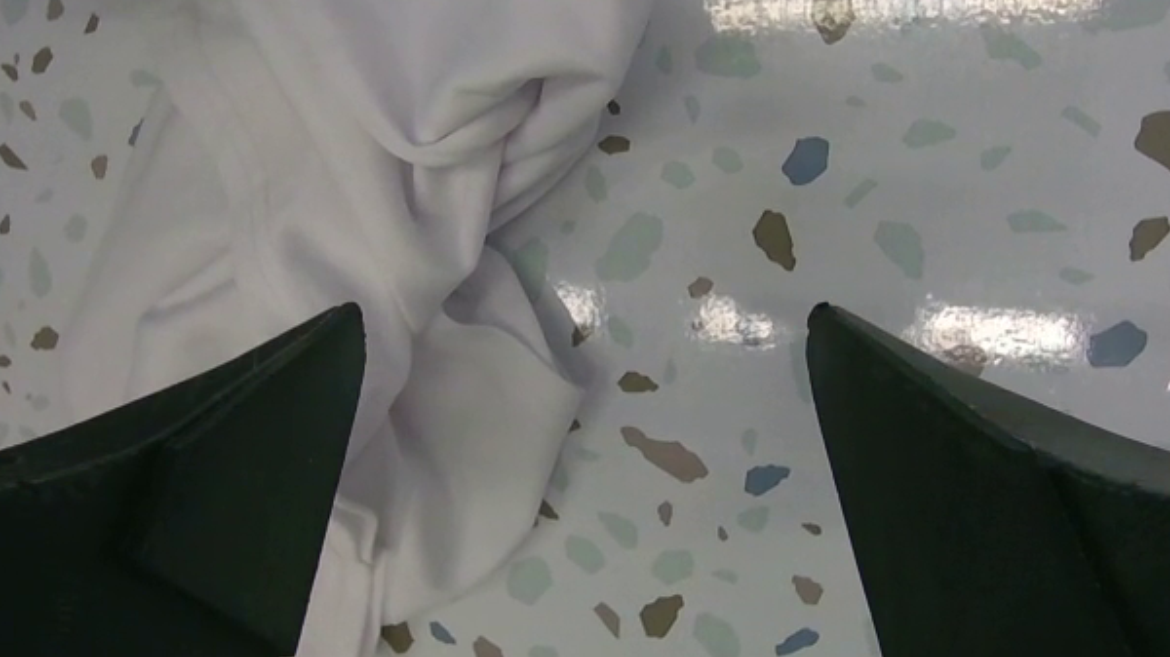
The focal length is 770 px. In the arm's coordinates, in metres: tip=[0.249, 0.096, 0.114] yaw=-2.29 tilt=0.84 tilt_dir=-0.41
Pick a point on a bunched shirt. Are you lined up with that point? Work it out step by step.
Bunched shirt: pixel (381, 143)
Spot straight below the gripper: (688, 260)
Offset right in the picture: about -0.079 m
Offset up in the picture: about 0.037 m
Picture right, in the arm's axes = (cos(yaw), sin(yaw)) = (cos(-2.29), sin(-2.29)) = (-0.659, -0.752)
Picture up, in the arm's axes = (-sin(yaw), cos(yaw)) = (0.752, -0.659)
Move = offset right * picture right + offset up * picture up = -0.079 * (-0.659, -0.752) + 0.037 * (0.752, -0.659) = (0.080, 0.035) m
New position = tip + move = (0.249, 0.096) + (0.080, 0.035) = (0.329, 0.131) m
Distance to move = sqrt(0.080^2 + 0.035^2) = 0.087 m
Lined up (within 0.02 m)? 0.087 >= 0.02, so no
